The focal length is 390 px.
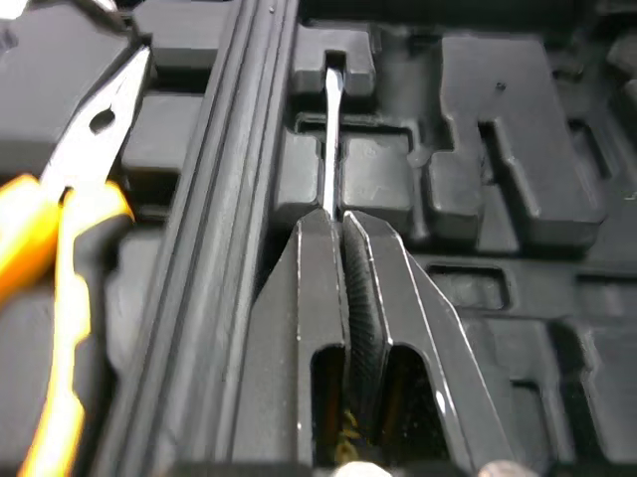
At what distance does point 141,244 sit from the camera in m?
0.10

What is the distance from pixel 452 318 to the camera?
62 millimetres

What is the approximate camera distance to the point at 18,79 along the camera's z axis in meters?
0.13

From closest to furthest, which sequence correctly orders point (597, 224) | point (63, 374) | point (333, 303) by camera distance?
point (333, 303)
point (63, 374)
point (597, 224)

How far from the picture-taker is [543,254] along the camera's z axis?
0.12 meters

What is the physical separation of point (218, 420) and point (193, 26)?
13.8cm

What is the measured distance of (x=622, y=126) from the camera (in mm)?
143

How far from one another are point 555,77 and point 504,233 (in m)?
0.09

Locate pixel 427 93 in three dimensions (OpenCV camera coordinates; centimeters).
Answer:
(4.3, -5.6, 15.4)

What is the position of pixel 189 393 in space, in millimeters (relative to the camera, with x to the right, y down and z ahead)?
(-27, 33, 82)

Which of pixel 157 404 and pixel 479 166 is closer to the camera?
pixel 157 404

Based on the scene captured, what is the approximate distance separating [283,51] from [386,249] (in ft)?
0.33

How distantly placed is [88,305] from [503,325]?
0.10 metres

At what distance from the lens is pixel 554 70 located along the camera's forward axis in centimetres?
16.7

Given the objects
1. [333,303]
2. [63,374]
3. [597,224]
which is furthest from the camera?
[597,224]

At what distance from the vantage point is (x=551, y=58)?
0.567 ft

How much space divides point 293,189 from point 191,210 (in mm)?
29

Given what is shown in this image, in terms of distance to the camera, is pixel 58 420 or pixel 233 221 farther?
pixel 233 221

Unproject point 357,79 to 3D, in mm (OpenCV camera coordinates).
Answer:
(15, -58, 145)

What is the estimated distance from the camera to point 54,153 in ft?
0.39

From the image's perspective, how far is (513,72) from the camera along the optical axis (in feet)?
0.48

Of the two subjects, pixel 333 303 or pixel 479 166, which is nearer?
pixel 333 303
